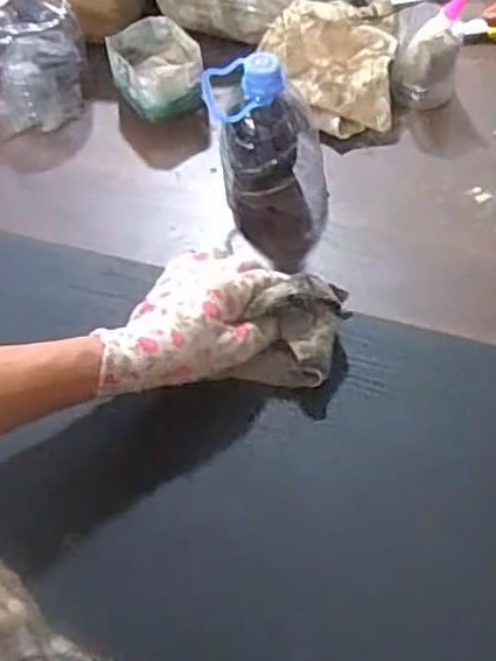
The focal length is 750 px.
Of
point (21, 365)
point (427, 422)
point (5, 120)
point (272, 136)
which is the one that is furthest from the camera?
point (5, 120)

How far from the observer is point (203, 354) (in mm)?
505

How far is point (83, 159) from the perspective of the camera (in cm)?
77.1

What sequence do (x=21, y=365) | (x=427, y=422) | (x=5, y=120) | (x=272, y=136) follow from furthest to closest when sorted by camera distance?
(x=5, y=120), (x=272, y=136), (x=427, y=422), (x=21, y=365)

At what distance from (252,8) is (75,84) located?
0.211 metres

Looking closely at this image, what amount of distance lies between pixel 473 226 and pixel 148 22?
0.400m

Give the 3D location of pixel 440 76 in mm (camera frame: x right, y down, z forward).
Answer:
(198, -261, 752)

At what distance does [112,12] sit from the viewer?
0.848 m

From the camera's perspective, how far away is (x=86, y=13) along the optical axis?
84.2 centimetres

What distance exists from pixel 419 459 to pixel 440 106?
41.8cm

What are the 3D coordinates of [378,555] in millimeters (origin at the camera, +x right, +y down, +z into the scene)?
(84, 143, 495)

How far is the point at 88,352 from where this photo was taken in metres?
0.481

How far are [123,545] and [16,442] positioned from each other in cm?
10.1

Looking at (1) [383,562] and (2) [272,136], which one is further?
(2) [272,136]

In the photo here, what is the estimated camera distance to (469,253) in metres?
0.677

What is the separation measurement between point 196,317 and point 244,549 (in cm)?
15.3

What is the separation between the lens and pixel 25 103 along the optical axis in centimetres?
78.1

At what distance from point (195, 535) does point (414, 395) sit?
17.7cm

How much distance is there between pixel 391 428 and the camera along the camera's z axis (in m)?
0.525

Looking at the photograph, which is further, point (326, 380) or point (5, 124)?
point (5, 124)

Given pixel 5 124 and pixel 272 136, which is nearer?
pixel 272 136

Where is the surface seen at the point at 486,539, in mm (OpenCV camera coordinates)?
(153, 133, 494)

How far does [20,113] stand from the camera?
784 mm
